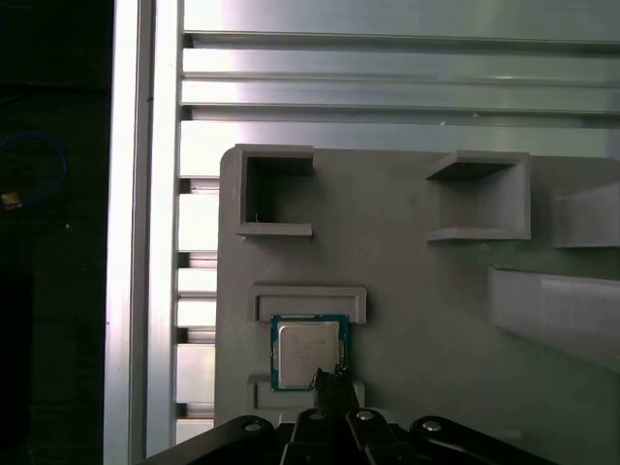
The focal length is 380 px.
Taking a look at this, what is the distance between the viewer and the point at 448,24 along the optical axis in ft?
0.693

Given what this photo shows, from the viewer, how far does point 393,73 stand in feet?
0.690

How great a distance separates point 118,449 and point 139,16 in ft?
0.764

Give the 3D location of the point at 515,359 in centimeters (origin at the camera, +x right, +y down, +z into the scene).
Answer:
(10.8, 6.5, 20.0)

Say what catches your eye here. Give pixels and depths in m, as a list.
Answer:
- pocket ledges (307, 303): 0.189 m
- grey tray (435, 320): 0.199 m
- cpu (307, 349): 0.183 m

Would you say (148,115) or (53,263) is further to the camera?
(53,263)

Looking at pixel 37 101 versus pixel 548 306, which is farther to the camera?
pixel 37 101

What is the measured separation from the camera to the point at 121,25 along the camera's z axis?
20.6 centimetres

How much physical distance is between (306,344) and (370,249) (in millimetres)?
58

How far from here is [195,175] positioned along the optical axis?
20.6cm

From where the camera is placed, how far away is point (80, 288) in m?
1.040

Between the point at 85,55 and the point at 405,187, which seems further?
the point at 85,55

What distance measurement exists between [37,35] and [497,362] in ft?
4.484

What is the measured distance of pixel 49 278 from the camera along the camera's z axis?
1041 mm

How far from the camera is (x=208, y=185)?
0.208 meters

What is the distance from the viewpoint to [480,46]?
21.3 cm

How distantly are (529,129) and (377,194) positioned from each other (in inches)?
3.72

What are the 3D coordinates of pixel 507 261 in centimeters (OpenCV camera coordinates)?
(10.4, 1.3, 20.1)
